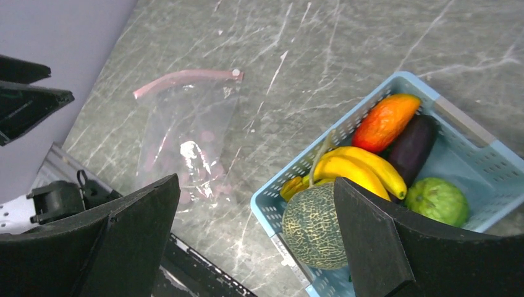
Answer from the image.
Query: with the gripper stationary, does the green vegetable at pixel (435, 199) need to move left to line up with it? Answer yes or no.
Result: Yes
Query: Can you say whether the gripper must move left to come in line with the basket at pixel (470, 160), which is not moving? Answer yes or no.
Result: No
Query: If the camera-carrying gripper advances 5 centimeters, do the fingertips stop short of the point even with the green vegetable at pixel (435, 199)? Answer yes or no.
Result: Yes
